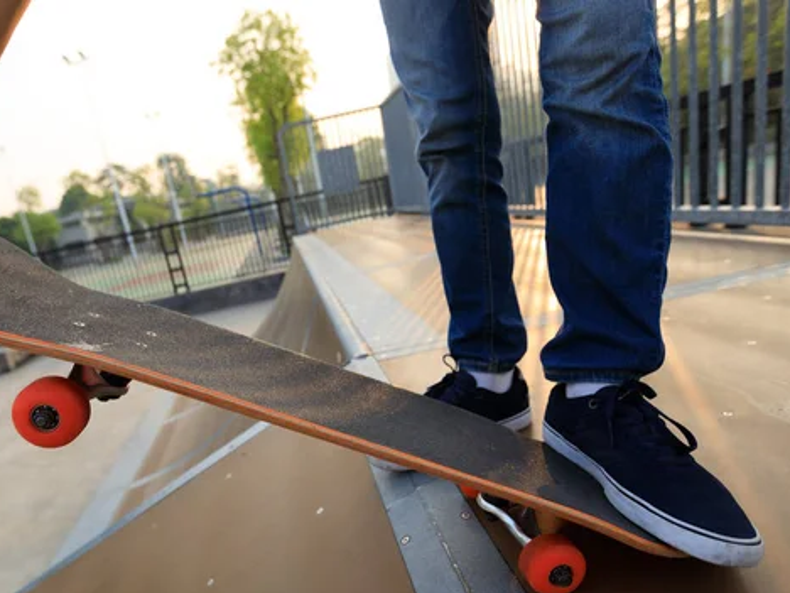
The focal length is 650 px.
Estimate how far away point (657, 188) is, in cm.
63.4
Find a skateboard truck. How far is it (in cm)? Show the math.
Location: (541, 553)
Endpoints: (461, 487), (578, 587)
Span in the image = √((578 − 461)² + (587 − 487)²) = 154 px
Actual span ≈ 13.1 cm
Distance from the camera = focal length × actual span / span in the image = 650 × 13.1 / 154 = 55.3 cm
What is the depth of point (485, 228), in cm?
83.5
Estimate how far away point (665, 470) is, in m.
0.572
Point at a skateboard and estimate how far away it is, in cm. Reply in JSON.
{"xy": [228, 380], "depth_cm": 63.2}
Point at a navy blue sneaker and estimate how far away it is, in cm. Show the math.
Location: (652, 472)
Endpoints: (556, 387), (755, 563)
Span in the image = √((755 − 556)² + (563 − 387)²) = 266 px
Actual span ≈ 23.8 cm
Distance from the camera = focal length × actual span / span in the image = 650 × 23.8 / 266 = 58.2 cm
